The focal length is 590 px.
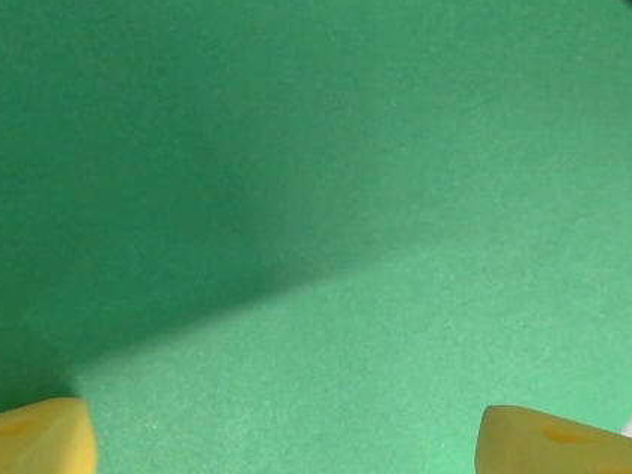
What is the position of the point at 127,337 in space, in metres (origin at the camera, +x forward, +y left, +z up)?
(0.094, 0.031, -0.016)

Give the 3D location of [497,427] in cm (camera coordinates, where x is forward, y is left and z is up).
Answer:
(8.9, -2.7, -2.8)

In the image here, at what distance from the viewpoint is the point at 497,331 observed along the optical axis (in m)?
0.153

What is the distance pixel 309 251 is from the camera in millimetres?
113

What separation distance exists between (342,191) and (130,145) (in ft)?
0.141

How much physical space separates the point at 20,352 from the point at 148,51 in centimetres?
4.9

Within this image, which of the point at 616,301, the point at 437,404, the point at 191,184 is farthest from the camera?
the point at 616,301

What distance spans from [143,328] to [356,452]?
6.0 cm

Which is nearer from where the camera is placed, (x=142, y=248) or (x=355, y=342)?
(x=142, y=248)

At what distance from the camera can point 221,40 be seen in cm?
9.4

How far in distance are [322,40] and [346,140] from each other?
1.9cm

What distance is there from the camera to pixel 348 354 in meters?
0.124

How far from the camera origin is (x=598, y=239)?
0.173m

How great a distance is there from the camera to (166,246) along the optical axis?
0.313ft

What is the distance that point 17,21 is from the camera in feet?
0.251

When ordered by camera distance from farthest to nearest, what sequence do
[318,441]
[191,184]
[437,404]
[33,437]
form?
[437,404] → [318,441] → [191,184] → [33,437]

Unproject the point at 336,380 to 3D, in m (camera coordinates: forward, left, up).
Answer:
(0.123, -0.004, -0.030)

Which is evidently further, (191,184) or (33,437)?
(191,184)

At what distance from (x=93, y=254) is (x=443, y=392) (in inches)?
3.63

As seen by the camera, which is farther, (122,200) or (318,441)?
(318,441)

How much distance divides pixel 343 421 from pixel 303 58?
7.5cm

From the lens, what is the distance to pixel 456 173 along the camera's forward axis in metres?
0.133

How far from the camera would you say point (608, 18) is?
15.7 centimetres
